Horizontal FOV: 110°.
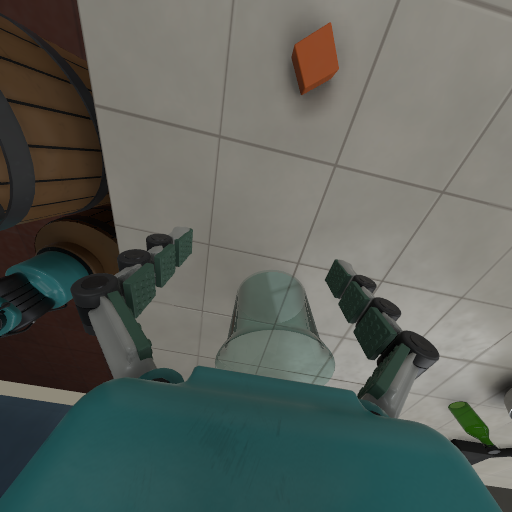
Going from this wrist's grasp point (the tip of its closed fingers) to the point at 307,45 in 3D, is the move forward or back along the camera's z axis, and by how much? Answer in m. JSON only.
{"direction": "forward", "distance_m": 0.092}

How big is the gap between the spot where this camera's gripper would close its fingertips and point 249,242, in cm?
27.1

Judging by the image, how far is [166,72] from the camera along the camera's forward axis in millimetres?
286

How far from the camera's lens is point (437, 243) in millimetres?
400

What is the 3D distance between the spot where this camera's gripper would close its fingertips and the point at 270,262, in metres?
0.294

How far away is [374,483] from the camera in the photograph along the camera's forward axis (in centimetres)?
3.0

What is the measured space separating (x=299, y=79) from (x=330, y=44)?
49 millimetres

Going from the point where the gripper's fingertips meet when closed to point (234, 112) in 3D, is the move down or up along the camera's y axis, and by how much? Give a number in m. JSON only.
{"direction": "up", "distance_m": 0.244}

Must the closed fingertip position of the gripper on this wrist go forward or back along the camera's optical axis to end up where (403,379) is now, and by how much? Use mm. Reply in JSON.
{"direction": "back", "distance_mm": 84}

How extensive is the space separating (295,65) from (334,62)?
0.180 ft

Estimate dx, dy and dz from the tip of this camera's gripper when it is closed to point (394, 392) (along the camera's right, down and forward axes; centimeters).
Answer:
(4.2, 4.7, -8.8)

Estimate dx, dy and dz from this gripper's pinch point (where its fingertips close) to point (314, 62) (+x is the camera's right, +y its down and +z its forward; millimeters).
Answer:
(76, -268, 99)

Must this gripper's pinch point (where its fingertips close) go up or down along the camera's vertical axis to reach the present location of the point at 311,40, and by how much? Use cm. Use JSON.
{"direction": "up", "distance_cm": 28.7}

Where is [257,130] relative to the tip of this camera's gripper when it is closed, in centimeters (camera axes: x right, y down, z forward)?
(-0.3, -22.1, 16.7)

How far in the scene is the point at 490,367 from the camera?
59.2 centimetres

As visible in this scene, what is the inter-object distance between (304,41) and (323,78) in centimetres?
4.9

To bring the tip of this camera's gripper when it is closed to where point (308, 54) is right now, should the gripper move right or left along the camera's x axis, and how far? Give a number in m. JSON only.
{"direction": "right", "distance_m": 0.066}

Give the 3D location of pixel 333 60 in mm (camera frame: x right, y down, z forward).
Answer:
(107, -269, 247)

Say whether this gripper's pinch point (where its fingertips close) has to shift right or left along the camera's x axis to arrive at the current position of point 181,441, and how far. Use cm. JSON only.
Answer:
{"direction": "left", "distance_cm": 1.8}

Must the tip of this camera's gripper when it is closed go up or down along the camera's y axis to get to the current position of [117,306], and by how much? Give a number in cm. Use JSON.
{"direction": "down", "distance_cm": 1.9}
